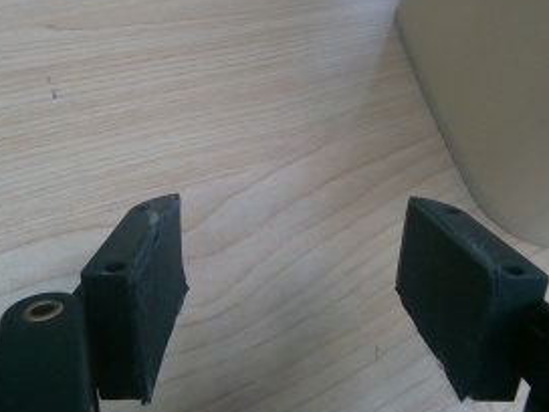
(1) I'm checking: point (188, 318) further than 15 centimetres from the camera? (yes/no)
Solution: no
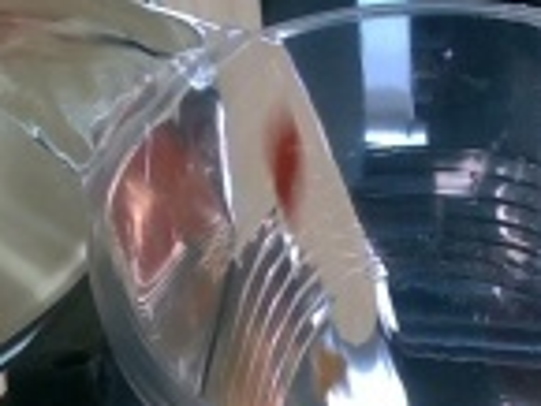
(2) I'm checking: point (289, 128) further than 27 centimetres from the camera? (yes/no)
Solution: no
